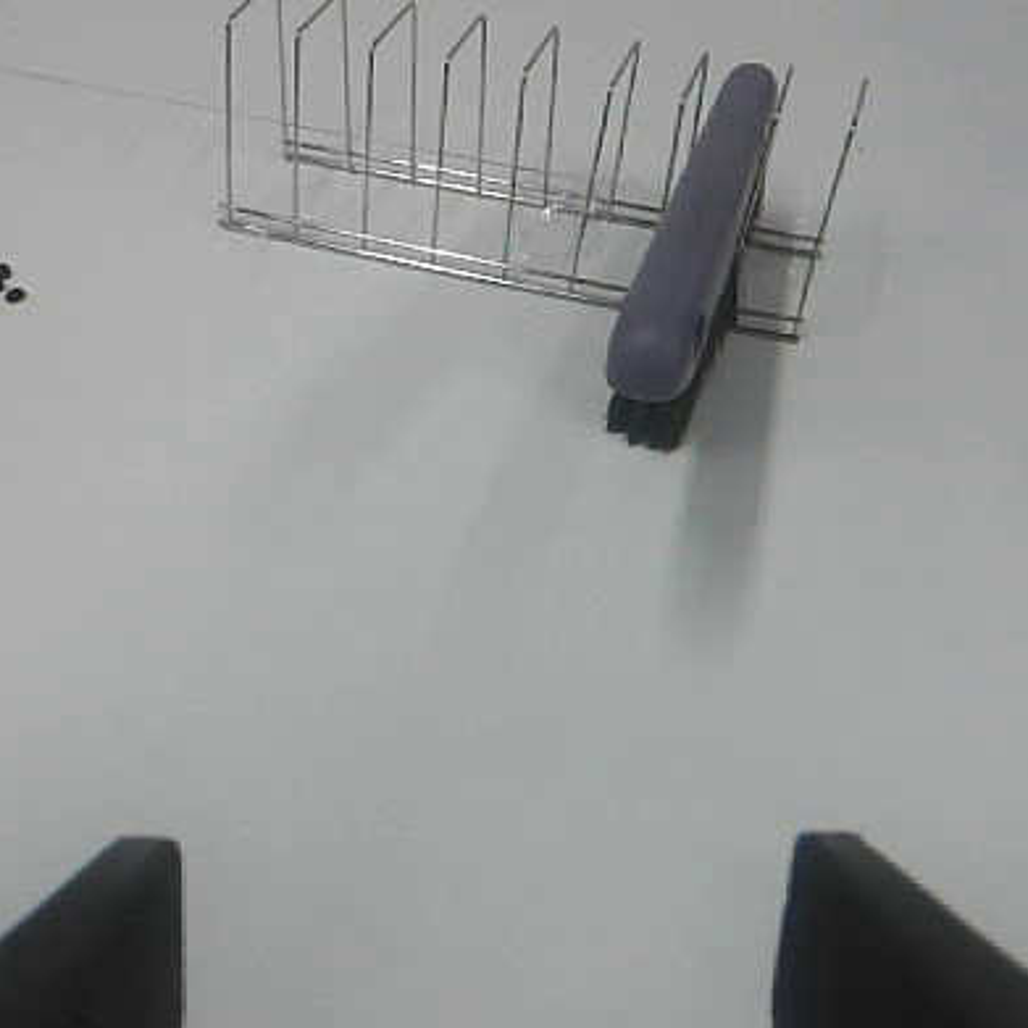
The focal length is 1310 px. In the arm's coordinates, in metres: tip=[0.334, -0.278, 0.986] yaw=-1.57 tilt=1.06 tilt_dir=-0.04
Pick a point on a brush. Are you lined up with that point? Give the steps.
Brush: at (692, 237)
Where the gripper would land, going straight down: below the picture
Error right in the picture ≈ 0.094 m
Error up in the picture ≈ 0.341 m
Picture right, in the arm's axes = (cos(yaw), sin(yaw)) = (cos(-1.57), sin(-1.57)) = (0.001, -1.000)
Picture up, in the arm's axes = (-sin(yaw), cos(yaw)) = (1.000, 0.001)
Move = error right × picture right + error up × picture up = 0.094 × (0.001, -1.000) + 0.341 × (1.000, 0.001) = (0.341, -0.094) m
Target = tip + move = (0.334, -0.278) + (0.341, -0.094) = (0.675, -0.372) m
Distance to move = √(0.341² + (-0.094)²) = 0.354 m
Lined up (within 0.02 m)? 0.354 ≥ 0.02, so no
